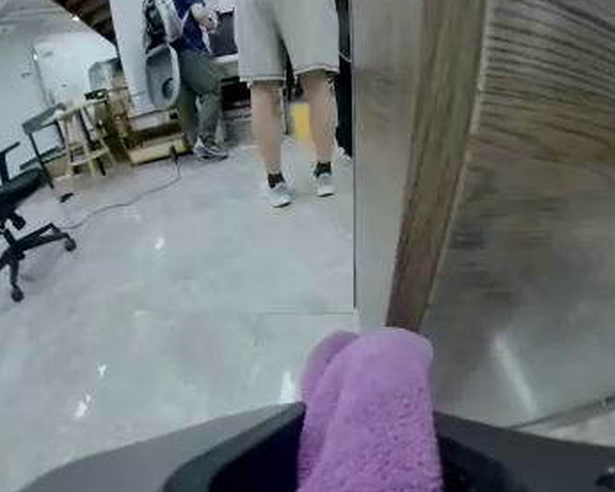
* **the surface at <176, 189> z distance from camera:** 1688 millimeters
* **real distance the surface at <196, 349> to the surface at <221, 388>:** 150 millimeters
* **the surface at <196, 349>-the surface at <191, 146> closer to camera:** the surface at <196, 349>
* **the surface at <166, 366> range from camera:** 637 millimeters
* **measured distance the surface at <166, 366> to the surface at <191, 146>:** 2324 millimeters
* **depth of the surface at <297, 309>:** 751 millimeters
